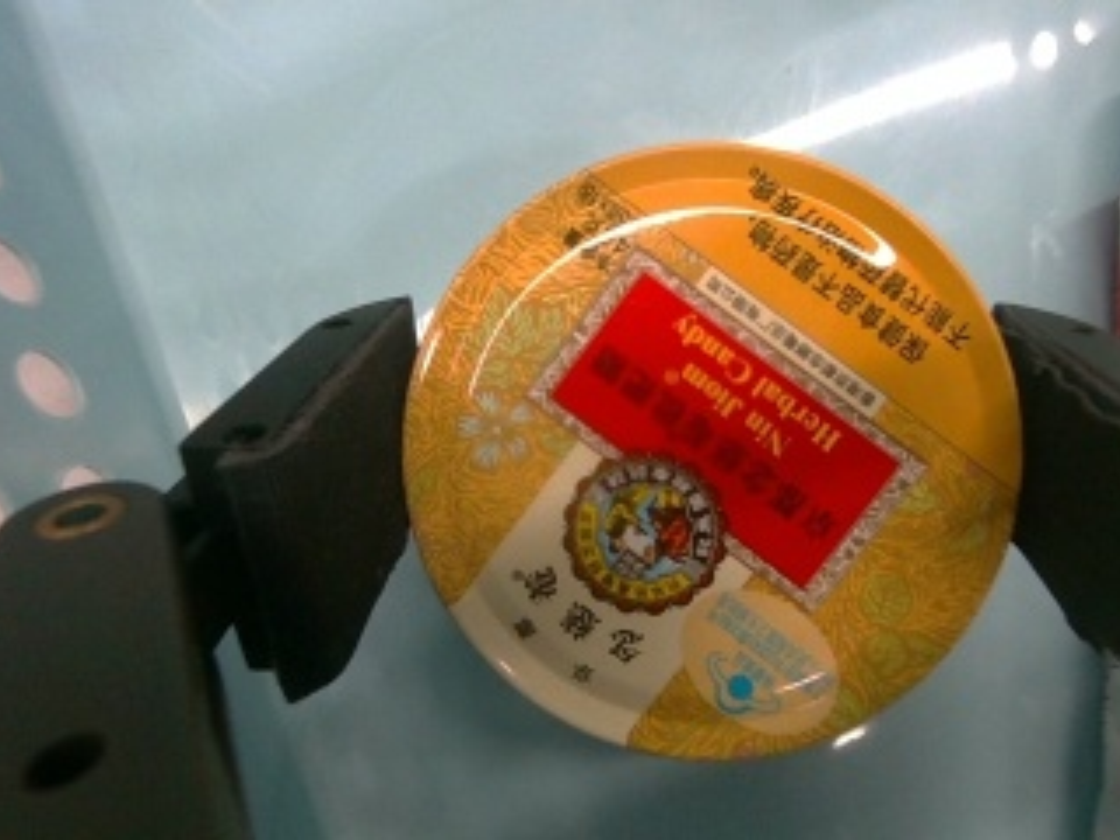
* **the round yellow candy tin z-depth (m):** 0.078
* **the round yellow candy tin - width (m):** 0.064
